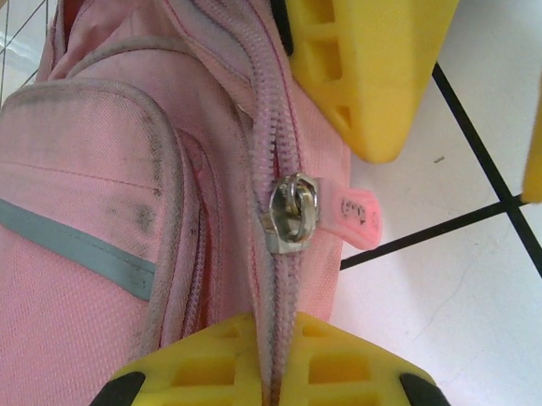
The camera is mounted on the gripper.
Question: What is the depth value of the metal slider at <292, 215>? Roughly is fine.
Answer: about 0.07 m

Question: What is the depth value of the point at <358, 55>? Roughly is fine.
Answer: about 0.08 m

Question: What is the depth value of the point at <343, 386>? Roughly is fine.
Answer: about 0.06 m

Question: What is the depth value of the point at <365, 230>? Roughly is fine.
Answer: about 0.08 m

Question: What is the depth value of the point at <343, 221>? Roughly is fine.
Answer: about 0.07 m

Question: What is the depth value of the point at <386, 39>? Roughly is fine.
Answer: about 0.08 m

